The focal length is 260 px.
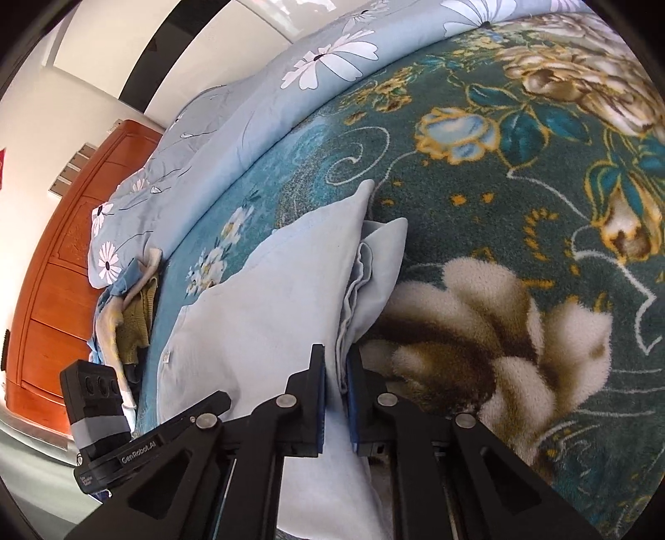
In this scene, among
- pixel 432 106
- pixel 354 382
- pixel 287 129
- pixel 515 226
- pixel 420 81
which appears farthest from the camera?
pixel 287 129

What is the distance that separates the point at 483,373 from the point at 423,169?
0.14 m

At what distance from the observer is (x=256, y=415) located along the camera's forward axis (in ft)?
0.23

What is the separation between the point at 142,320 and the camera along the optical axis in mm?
526

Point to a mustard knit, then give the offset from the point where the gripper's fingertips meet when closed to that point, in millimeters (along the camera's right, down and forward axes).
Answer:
(133, 315), offset (-516, 42, 379)

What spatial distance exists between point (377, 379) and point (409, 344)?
0.150 feet

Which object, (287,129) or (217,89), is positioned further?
(217,89)

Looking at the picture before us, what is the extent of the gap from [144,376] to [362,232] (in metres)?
0.64

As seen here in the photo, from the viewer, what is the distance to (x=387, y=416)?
0.07 metres

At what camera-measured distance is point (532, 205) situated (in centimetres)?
10.5

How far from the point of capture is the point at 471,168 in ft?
0.46

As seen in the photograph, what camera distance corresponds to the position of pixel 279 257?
0.700 feet

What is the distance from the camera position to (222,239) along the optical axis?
37.8 cm

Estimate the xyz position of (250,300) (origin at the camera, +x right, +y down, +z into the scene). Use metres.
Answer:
(-0.075, 0.014, 0.227)

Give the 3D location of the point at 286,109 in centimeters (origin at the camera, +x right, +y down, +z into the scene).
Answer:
(-7.0, -27.4, 32.3)

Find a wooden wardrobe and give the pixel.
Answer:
[54, 258]

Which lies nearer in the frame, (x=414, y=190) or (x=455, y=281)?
(x=455, y=281)

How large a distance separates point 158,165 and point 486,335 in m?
1.14

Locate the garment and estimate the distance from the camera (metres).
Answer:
[282,299], 0.193 metres

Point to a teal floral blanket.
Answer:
(519, 207)

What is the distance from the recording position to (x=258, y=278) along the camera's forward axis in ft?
0.75
